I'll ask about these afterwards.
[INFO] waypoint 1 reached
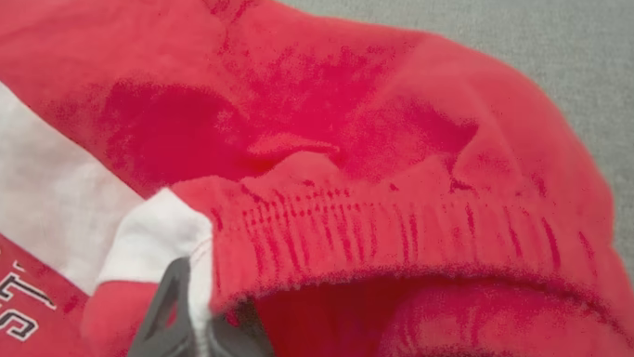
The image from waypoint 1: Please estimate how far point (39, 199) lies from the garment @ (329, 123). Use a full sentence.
Point (39, 199) and the garment @ (329, 123) are 106 millimeters apart.
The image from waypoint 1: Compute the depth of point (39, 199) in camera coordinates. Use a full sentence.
The distance between the lens and point (39, 199) is 144 millimeters.
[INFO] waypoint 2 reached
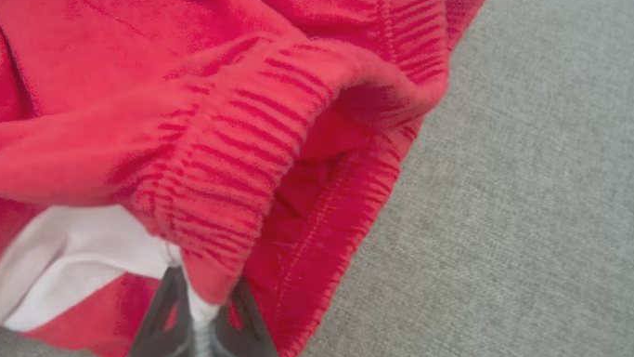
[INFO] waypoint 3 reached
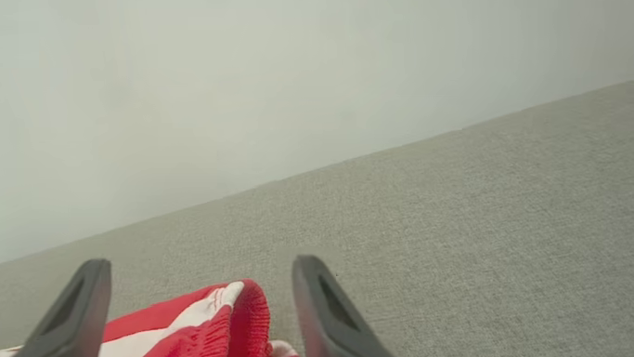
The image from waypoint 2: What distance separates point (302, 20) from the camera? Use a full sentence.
Point (302, 20) sits 156 millimeters from the camera.
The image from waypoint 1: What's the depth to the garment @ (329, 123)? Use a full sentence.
The distance from the camera to the garment @ (329, 123) comes out to 170 millimeters.
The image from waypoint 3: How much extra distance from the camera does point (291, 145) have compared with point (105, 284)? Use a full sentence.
The offset in depth of point (291, 145) relative to point (105, 284) is 547 millimeters.
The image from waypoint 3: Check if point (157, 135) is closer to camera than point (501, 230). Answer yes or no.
no
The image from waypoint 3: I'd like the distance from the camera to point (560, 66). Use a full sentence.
Point (560, 66) lies at roughly 622 millimeters from the camera.
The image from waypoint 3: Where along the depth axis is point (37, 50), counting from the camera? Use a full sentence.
Point (37, 50) lies at roughly 574 millimeters from the camera.
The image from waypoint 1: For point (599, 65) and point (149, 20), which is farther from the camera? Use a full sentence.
Between point (599, 65) and point (149, 20), the greater distance from the camera belongs to point (599, 65).
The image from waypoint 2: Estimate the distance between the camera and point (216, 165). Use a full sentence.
Judging by eye, point (216, 165) is 81 millimeters from the camera.
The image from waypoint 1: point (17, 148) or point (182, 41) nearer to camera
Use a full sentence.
Comparing how far point (17, 148) and point (182, 41) are from the camera, the nearer is point (17, 148).
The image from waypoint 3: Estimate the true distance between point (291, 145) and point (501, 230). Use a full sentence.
The Euclidean distance from point (291, 145) to point (501, 230) measures 377 millimeters.
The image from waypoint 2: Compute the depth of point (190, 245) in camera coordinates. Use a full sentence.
Relative to the camera, point (190, 245) sits at a depth of 81 millimeters.
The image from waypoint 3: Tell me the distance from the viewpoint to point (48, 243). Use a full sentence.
Judging by eye, point (48, 243) is 675 millimeters from the camera.
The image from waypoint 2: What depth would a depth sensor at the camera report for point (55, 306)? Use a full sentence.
Seen from the camera, point (55, 306) lies at a depth of 102 millimeters.
